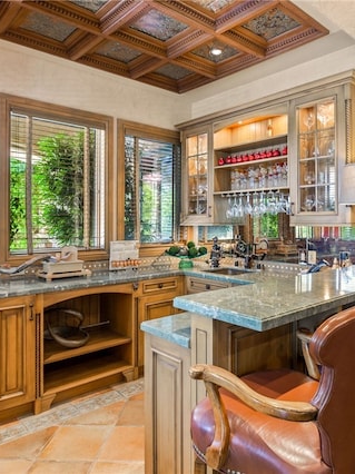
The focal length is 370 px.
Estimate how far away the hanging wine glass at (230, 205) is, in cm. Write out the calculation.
Edges: (231, 193), (231, 221)
Physical size ≈ 30.9 cm
Size in the image = 221 - 193 = 28 px
Depth = focal length × physical size / size in the image = 370 × 30.9 / 28 = 408.3 cm
